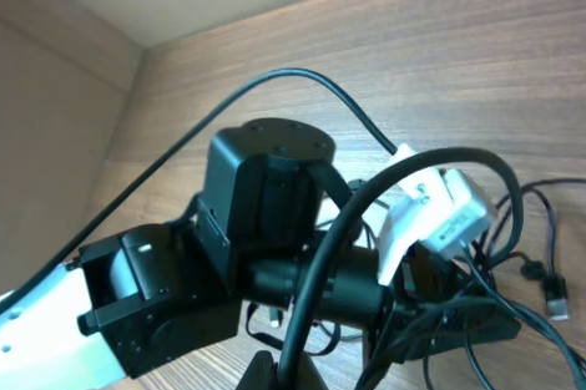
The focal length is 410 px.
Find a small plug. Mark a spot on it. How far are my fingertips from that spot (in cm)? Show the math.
Where the fingertips would meet: pixel (283, 371), depth ≈ 9.5 cm
Small plug: pixel (555, 288), depth ≈ 29.6 cm
Ahead = object depth - fingertip depth = 29.6 - 9.5 = 20.1 cm
Right of the fingertips ≈ 20.1 cm
Down from the fingertips ≈ 1.3 cm
Distance = sqrt(ahead^2 + right^2 + down^2) = sqrt(20.1^2 + 20.1^2 + 1.3^2) = 28.5 cm
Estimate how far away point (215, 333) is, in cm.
23.6
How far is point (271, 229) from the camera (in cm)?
22.6
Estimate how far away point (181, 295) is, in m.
0.21
